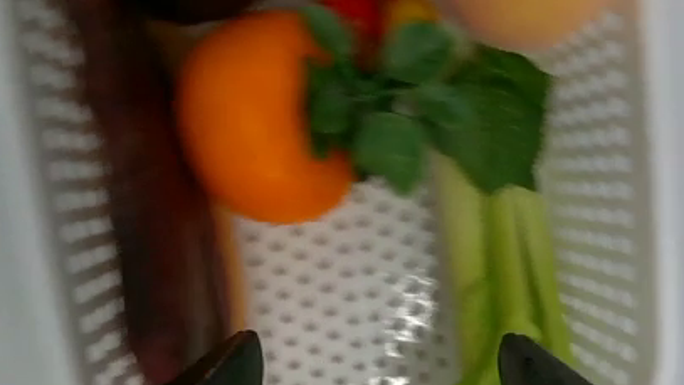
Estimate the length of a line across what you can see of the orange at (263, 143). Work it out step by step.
Actual size ≈ 7.7 cm
Opposite edges: (229, 21), (286, 222)
Size in pixels = √((286 - 229)² + (222 - 21)²) = 209 px
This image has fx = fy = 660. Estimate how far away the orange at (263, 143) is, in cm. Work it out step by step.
Depth = focal length · actual size / size in pixels = 660 · 7.7 / 209 = 24.3 cm
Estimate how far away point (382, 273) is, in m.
0.327
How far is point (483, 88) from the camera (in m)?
0.274
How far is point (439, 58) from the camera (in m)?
0.253
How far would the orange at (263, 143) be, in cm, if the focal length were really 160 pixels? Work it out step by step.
Depth = focal length · actual size / size in pixels = 160 · 7.7 / 209 = 5.9 cm
